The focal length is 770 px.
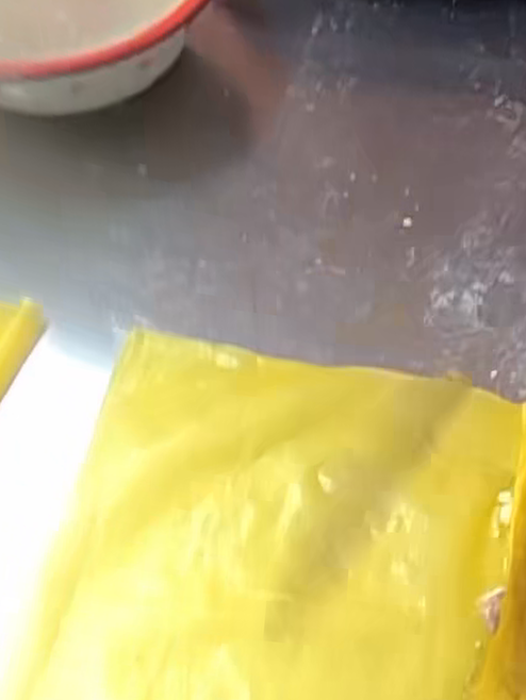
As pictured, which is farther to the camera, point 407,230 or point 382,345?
point 407,230

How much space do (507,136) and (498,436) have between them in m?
0.18

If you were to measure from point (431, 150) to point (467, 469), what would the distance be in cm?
18.1

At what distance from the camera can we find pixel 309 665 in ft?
0.83

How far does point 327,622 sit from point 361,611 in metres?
0.01

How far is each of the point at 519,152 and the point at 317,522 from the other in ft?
0.74

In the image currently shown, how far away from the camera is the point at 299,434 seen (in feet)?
1.02

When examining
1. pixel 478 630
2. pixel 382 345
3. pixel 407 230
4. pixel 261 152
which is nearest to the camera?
pixel 478 630

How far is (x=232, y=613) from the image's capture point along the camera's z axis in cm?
26.7

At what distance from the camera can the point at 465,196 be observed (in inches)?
15.24

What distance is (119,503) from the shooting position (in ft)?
0.98

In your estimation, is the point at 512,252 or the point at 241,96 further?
the point at 241,96

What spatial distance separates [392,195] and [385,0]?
14.7 cm

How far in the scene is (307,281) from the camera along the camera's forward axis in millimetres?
363

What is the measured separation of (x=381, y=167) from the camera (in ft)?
1.30

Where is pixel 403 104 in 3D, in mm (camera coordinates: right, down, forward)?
(74, -121, 427)

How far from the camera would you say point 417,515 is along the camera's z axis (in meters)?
0.28

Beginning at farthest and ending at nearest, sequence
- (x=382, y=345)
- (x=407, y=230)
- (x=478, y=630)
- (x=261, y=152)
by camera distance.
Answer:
(x=261, y=152)
(x=407, y=230)
(x=382, y=345)
(x=478, y=630)

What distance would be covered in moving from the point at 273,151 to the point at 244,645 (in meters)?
0.26

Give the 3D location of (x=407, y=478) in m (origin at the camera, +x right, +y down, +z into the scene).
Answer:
(0.056, 0.050, 0.293)

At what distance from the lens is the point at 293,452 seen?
30.6 cm

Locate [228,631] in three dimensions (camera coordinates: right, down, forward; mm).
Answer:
(-13, 100, 264)

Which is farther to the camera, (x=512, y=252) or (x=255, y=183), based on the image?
(x=255, y=183)
